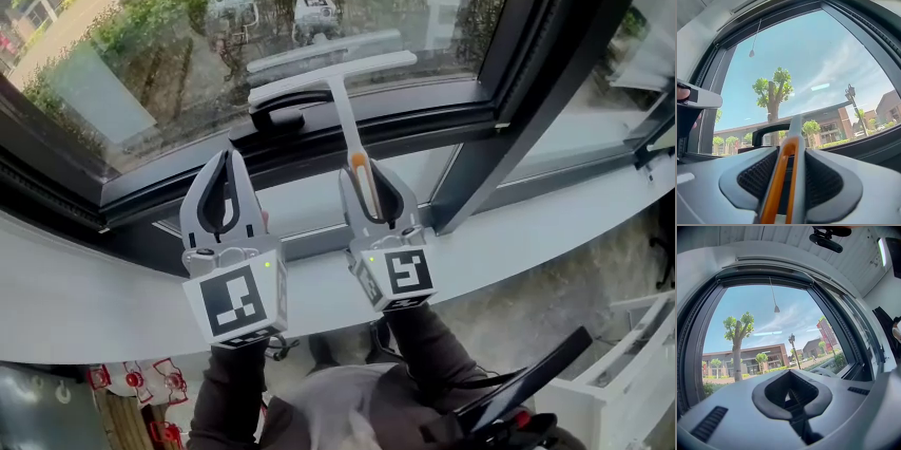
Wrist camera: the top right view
How much extra depth does pixel [717, 27] have over pixel [861, 34], in mm? No need to be exact. Number only.

351

How much extra depth does pixel [770, 9] have over pixel [845, 34], in mm? No need to be exact. Number only.

91

How much extra depth does pixel [725, 29] have over pixel [806, 11], in mm? No need to be exact. Number only.

172

How far into the scene is pixel [824, 167], counting from the camera, in mm? No need to be exact. Number only.

68

Not the pixel distance, the real one: how far is pixel [725, 29] from pixel [861, 34], in mm? No need to be exact. Number only.

995

